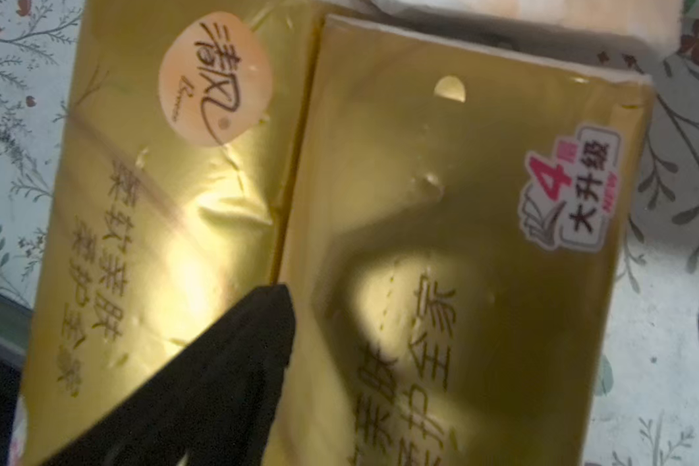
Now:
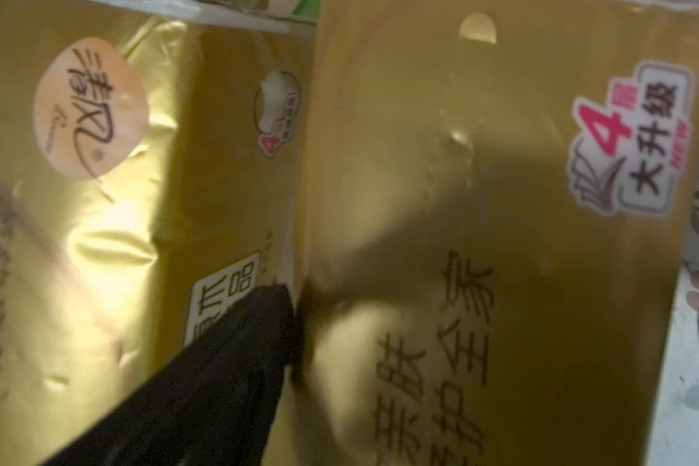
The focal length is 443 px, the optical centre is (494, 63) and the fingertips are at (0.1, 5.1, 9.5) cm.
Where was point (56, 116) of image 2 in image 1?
[183, 86]
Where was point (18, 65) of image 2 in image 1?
[139, 40]
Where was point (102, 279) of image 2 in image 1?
[224, 243]
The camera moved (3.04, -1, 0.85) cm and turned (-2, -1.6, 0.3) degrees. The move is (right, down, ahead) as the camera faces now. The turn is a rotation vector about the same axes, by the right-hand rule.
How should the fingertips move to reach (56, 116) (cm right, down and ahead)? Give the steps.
Same point in image 1: (183, 86)
Lens distortion: small
Corrected for the turn = (183, 86) rotated by (2, 1.6, -0.3) degrees = (202, 72)
Disparity in x = 202 - 56 = 146 px
Pixels from centre = 202 - 494 = -292 px
Depth = (focal length * move right - pixels from centre * move ahead) / disparity = (443 * 3.04 - (-292) * 0.85) / 146 = (1346.72 - (-248.2)) / 146 = 1594.92 / 146 = 10.9 cm
Right of the camera = (x - centre x) * depth / focal length = (56 - 494) * 10.9 / 443 = -10.8 cm
Down from the camera = (y - centre y) * depth / focal length = (116 - 63) * 10.9 / 443 = 1.3 cm
Offset = (right, down, depth) - fingertips = (-10.8, 1.3, 10.9) - (0.1, 5.1, 9.5) = (-10.9, -3.8, 1.4) cm
Would the fingertips close on that exact spot? no
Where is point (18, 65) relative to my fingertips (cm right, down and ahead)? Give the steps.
Same point in image 1: (139, 40)
Lens distortion: small
Corrected for the turn = (139, 40) rotated by (2, 1.6, -0.3) degrees = (158, 27)
Disparity in x = 158 - 18 = 140 px
Pixels from centre = 158 - 494 = -336 px
Depth = (focal length * move right - pixels from centre * move ahead) / disparity = (443 * 3.04 - (-336) * 0.85) / 140 = (1346.72 - (-285.6)) / 140 = 1632.32 / 140 = 11.7 cm
Right of the camera = (x - centre x) * depth / focal length = (18 - 494) * 11.7 / 443 = -12.6 cm
Down from the camera = (y - centre y) * depth / focal length = (65 - 63) * 11.7 / 443 = 0.1 cm
Offset = (right, down, depth) - fingertips = (-12.6, 0.1, 11.7) - (0.1, 5.1, 9.5) = (-12.7, -5.0, 2.2) cm
Would the fingertips close on that exact spot? no
